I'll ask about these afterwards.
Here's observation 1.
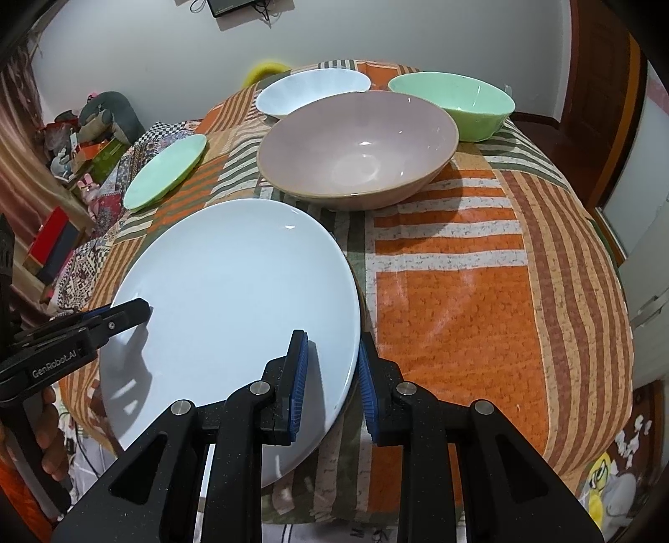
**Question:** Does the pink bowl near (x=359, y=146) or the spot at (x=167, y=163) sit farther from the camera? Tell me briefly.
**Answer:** The spot at (x=167, y=163) is deeper.

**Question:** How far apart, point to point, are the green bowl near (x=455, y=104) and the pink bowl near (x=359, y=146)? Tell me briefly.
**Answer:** Looks like 6.5 inches.

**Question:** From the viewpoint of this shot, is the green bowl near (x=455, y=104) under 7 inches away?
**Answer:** no

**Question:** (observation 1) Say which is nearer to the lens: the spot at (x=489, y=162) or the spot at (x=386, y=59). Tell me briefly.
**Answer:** The spot at (x=489, y=162) is closer.

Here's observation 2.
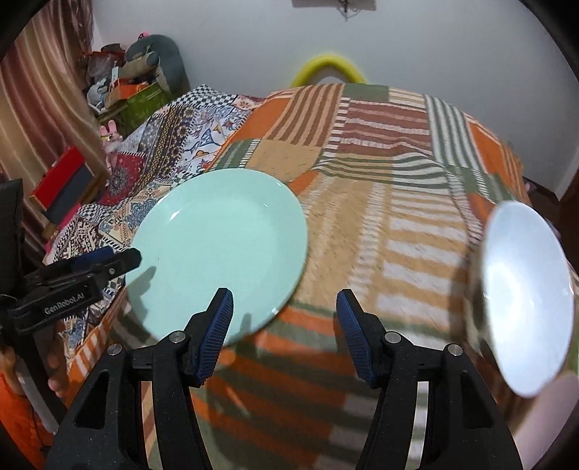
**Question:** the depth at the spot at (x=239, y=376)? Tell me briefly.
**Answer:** Roughly 5.4 inches from the viewpoint.

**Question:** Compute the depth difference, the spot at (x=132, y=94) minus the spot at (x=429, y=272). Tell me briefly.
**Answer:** The spot at (x=132, y=94) sits 27.7 inches further back.

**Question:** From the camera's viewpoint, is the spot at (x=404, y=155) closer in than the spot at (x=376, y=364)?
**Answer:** no

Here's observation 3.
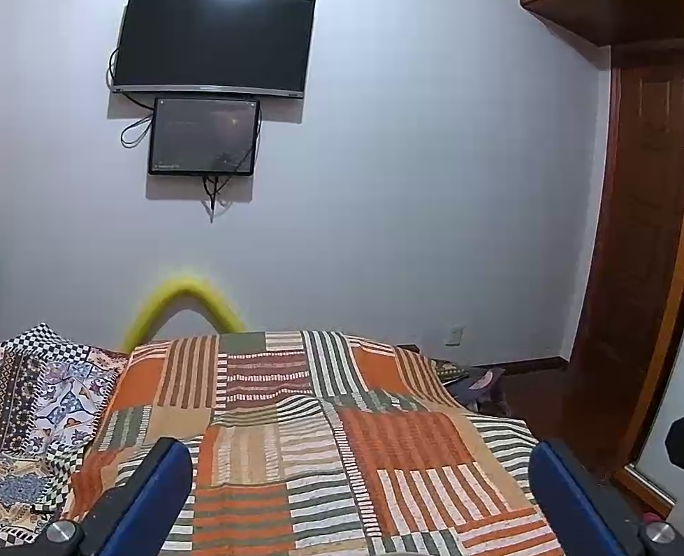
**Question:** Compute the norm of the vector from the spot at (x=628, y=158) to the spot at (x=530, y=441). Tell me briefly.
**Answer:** 79.2 inches

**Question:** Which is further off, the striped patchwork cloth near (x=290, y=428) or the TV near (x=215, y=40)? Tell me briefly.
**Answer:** My answer is the TV.

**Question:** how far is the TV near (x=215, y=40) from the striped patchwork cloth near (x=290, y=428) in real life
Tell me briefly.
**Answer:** Roughly 55.2 inches.

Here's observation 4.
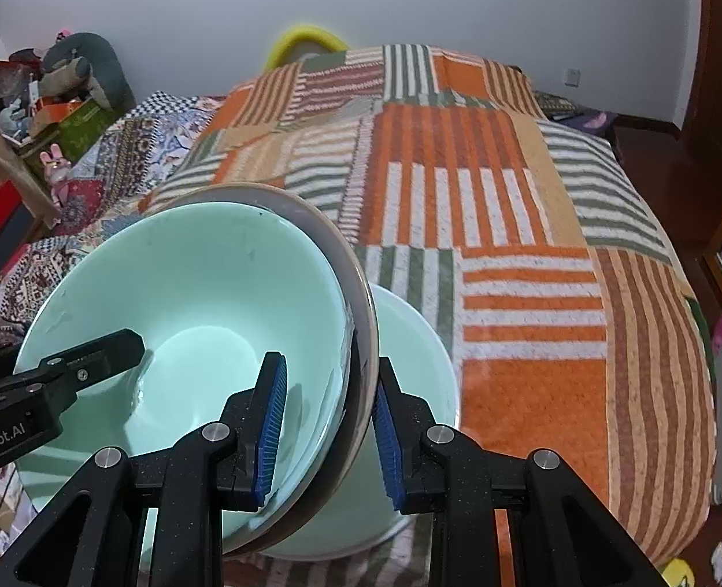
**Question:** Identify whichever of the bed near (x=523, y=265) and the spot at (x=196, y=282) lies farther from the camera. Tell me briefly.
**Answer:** The bed near (x=523, y=265) is further.

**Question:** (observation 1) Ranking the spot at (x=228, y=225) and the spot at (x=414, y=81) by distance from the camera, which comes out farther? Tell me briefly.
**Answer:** The spot at (x=414, y=81) sits farther back.

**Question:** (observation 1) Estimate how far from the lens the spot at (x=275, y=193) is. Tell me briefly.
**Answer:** I'd say 8.8 inches.

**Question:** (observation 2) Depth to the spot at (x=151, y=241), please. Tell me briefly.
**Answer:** Somewhere near 8.3 inches.

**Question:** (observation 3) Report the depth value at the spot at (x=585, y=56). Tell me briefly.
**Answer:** I'd estimate 77.5 inches.

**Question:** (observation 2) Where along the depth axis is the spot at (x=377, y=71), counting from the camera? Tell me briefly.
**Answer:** Approximately 33.6 inches.

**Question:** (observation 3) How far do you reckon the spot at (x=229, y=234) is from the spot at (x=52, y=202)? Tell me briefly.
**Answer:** Estimated: 29.3 inches.

